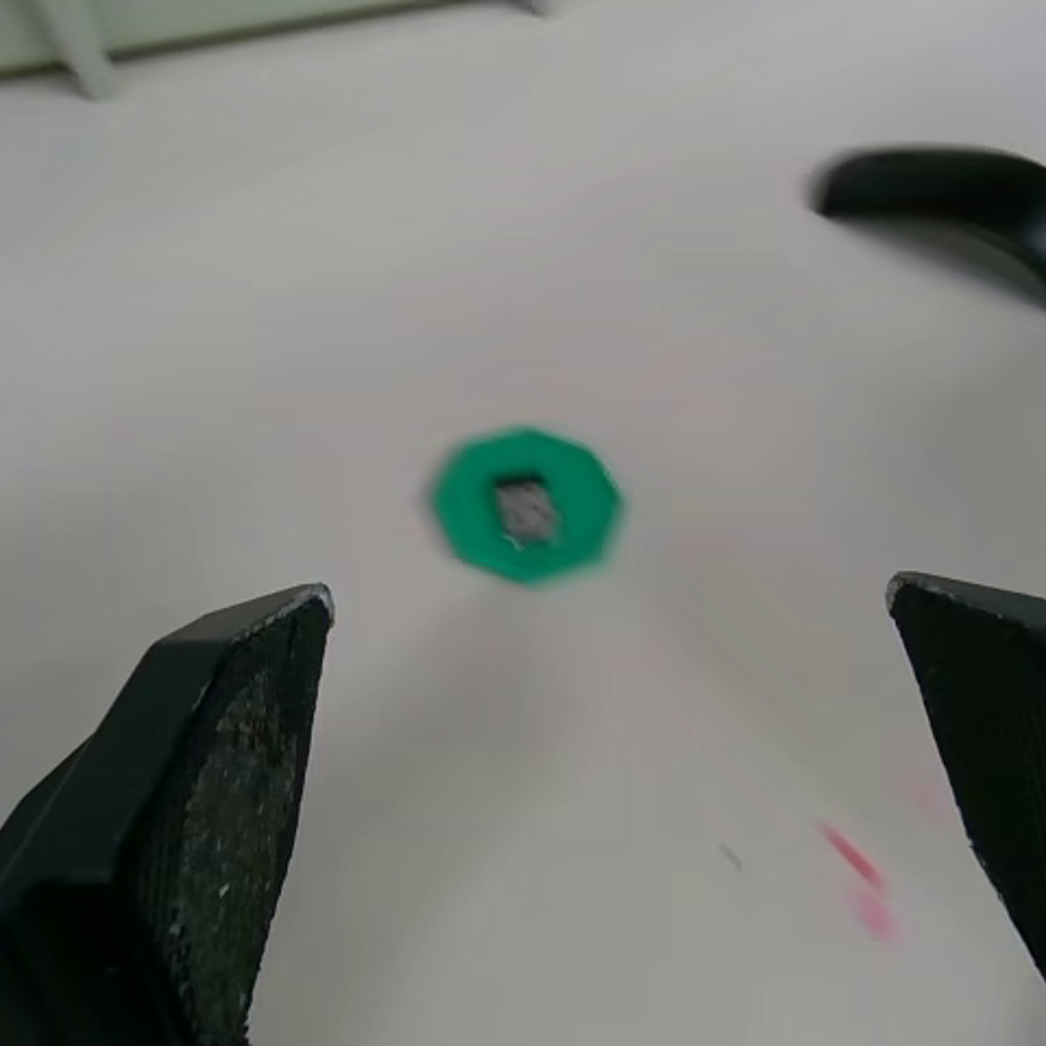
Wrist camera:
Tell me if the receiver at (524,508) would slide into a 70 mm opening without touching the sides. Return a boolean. true
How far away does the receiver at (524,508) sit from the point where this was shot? 22.0 cm
